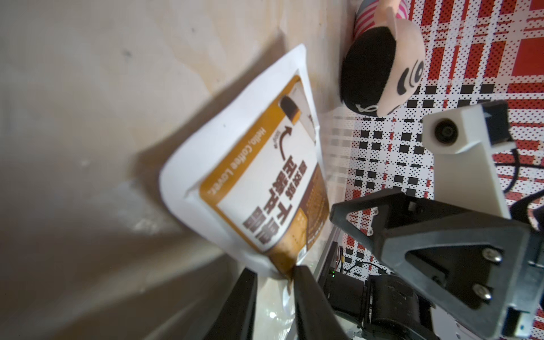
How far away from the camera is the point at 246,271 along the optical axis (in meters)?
0.087

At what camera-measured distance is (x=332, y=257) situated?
0.370 m

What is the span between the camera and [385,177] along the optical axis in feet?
1.816

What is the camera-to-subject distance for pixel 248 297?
0.240 feet

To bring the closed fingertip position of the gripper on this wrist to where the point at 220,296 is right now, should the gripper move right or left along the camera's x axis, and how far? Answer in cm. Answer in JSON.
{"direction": "left", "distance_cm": 2.6}

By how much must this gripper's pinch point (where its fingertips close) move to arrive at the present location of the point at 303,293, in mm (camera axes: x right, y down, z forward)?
(11, -5, -21)

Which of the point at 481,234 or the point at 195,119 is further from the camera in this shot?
the point at 481,234

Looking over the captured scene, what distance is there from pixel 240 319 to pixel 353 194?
599mm

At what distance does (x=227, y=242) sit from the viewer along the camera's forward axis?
7.1 cm

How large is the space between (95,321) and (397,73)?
0.285 meters

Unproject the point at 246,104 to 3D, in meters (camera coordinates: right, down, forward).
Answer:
(-0.010, -0.022, 0.070)

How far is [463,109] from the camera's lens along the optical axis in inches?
5.55

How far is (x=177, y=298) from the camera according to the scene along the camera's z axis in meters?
0.068

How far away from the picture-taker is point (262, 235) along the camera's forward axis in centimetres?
7.7

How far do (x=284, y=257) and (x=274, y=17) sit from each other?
104 mm

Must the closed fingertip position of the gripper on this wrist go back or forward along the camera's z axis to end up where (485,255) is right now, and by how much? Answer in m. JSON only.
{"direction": "forward", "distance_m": 0.020}

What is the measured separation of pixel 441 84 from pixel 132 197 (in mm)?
638

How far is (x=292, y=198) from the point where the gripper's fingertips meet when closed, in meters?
0.039

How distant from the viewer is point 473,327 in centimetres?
11.2

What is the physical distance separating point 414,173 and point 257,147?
1.941ft

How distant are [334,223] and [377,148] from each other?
0.454 m

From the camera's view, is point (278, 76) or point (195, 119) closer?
point (195, 119)

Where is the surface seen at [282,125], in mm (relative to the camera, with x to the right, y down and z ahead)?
(3, -17, 82)

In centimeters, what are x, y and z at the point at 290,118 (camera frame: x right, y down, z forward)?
(0.7, -2.1, 8.7)

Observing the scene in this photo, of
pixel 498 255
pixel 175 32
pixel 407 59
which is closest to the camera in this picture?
pixel 175 32

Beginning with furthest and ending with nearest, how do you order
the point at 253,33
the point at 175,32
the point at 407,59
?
the point at 407,59
the point at 253,33
the point at 175,32

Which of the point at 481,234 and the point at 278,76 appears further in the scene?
the point at 481,234
